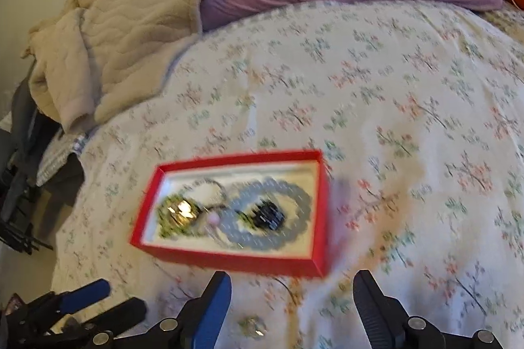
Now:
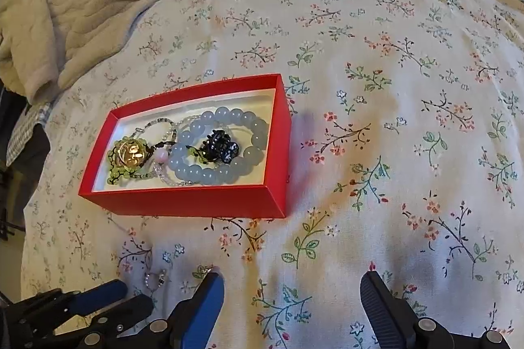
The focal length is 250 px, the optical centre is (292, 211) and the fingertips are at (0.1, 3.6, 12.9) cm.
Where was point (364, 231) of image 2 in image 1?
[391, 291]
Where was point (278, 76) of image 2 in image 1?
[320, 152]
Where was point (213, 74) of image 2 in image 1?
[254, 135]
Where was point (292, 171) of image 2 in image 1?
[329, 235]
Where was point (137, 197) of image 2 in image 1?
[191, 255]
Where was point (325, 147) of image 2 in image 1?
[359, 214]
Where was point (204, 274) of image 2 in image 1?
[249, 322]
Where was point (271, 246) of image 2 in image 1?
[310, 302]
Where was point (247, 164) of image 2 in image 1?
[292, 233]
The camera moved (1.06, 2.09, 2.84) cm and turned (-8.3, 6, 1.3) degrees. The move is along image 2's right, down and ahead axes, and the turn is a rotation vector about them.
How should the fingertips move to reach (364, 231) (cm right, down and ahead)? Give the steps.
Match in image 1: (391, 291)
Lens distortion: too large to triangulate
Depth ≈ 16.6 cm
Right of the camera = (x − centre x) × depth ÷ focal length = (364 − 292) × 16.6 ÷ 250 = 4.8 cm
Down from the camera = (y − centre y) × depth ÷ focal length = (231 − 211) × 16.6 ÷ 250 = 1.3 cm
From the fingertips = (right, down, depth) − fingertips = (4.8, 1.3, 16.6) − (0.1, 3.6, 12.9) = (4.7, -2.3, 3.7) cm
If I closed now, would that point be between the fingertips? no
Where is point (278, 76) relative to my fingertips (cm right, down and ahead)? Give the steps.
Match in image 1: (320, 152)
Lens distortion: too large to triangulate
Depth ≈ 15.8 cm
Right of the camera ≈ -1.0 cm
Down from the camera ≈ -9.6 cm
From the fingertips = (right, down, depth) − fingertips = (-1.0, -9.6, 15.8) − (0.1, 3.6, 12.9) = (-1.1, -13.2, 2.9) cm
If I closed now, would that point be between the fingertips? no
